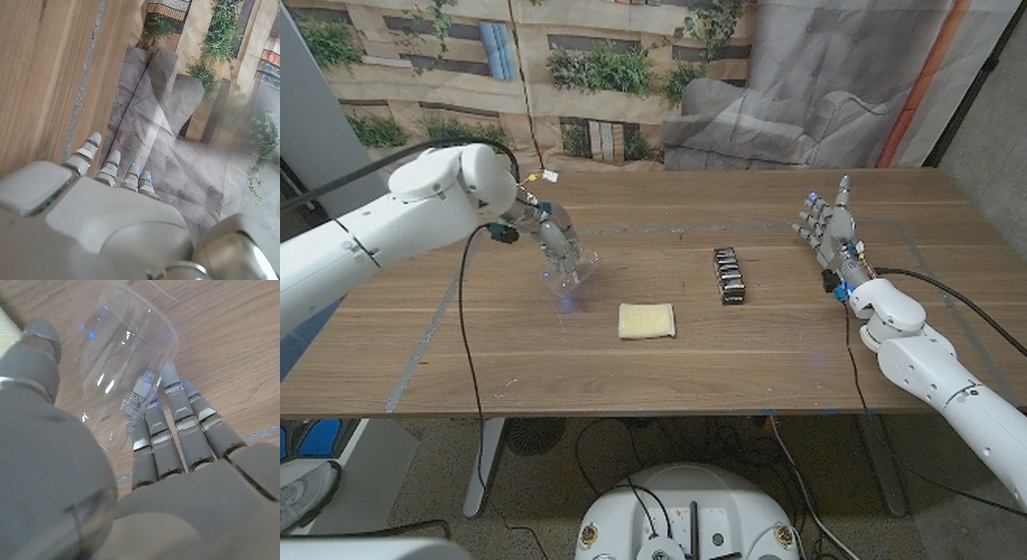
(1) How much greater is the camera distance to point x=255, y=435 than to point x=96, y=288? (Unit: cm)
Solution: 10.0 centimetres
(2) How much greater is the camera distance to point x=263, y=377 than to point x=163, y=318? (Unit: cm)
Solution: 4.0 centimetres
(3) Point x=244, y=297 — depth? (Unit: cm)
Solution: 18.3 centimetres
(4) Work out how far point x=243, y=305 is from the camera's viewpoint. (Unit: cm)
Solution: 18.7 centimetres
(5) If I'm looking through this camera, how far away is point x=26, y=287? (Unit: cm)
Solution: 20.0 centimetres
